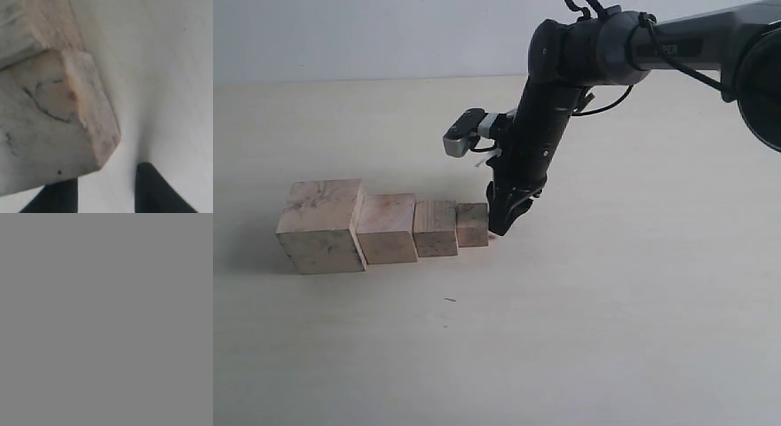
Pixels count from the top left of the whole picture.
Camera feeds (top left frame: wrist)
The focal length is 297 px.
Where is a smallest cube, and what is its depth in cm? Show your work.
Location: (37, 132)
Edge pixels: (18, 63), (61, 180)
Size in the image = √((61 - 18)² + (180 - 63)²) = 125 px
Actual size ≈ 3.6 cm
Distance = focal length × actual size / size in the image = 297 × 3.6 / 125 = 8.6 cm
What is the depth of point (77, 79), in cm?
9.0
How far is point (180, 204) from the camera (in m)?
0.086
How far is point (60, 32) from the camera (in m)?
0.098
